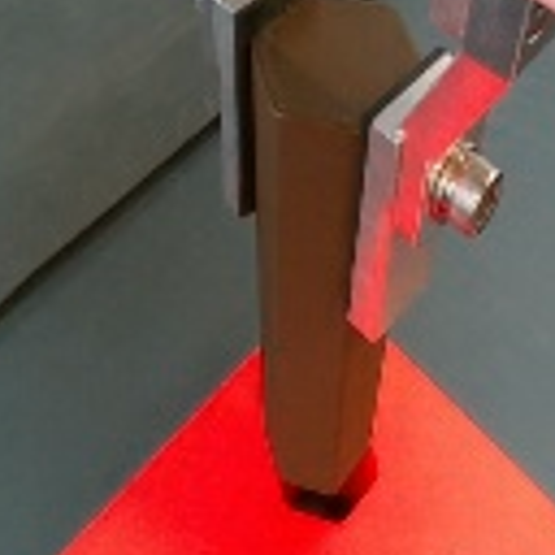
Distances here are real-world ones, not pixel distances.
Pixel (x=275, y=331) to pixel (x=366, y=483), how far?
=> 97 millimetres.
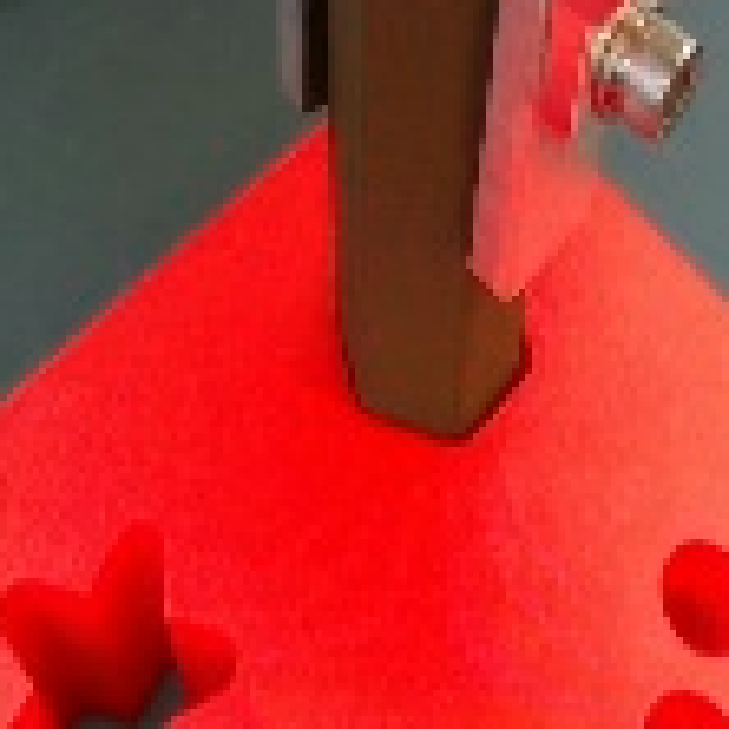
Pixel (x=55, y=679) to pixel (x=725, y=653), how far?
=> 113 millimetres.
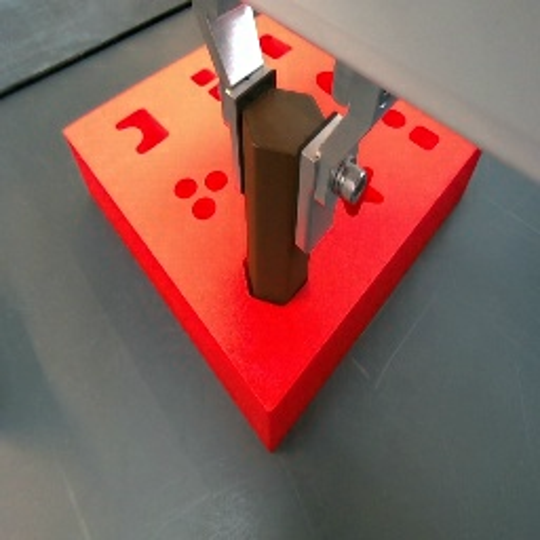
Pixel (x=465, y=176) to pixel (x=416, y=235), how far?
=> 71 millimetres.
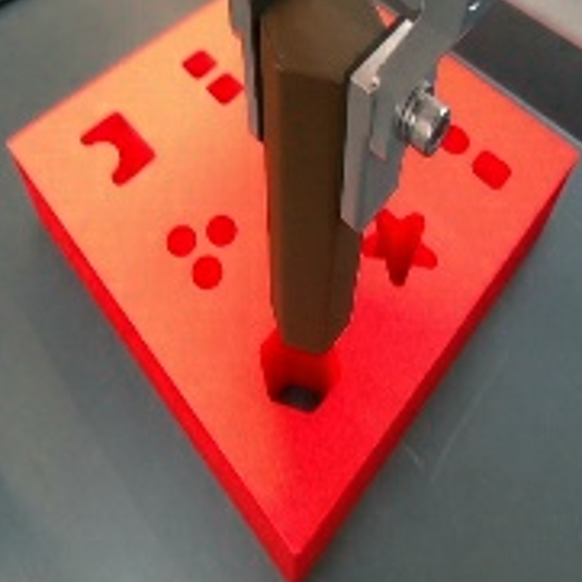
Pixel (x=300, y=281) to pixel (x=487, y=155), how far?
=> 163 millimetres.
